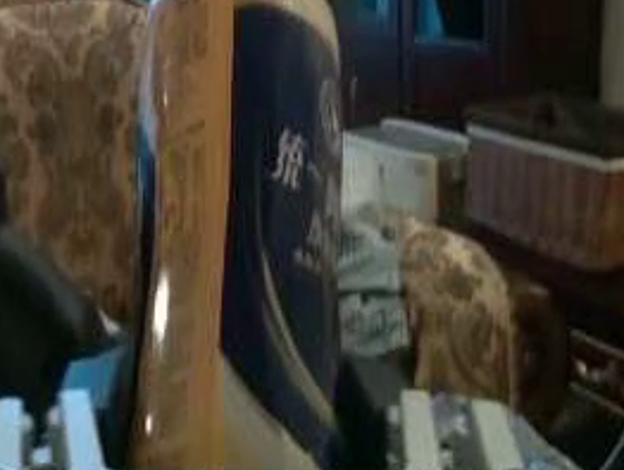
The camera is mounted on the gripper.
* **farther of the wicker basket at pixel (579, 180) and point (570, 5):** point (570, 5)
* **depth of point (406, 15) (centimeters):** 273
* **the wicker basket at pixel (579, 180) to point (437, 137) straight line (centimeters):** 63
* **lens-to-point (51, 130) distance (centimeters):** 148
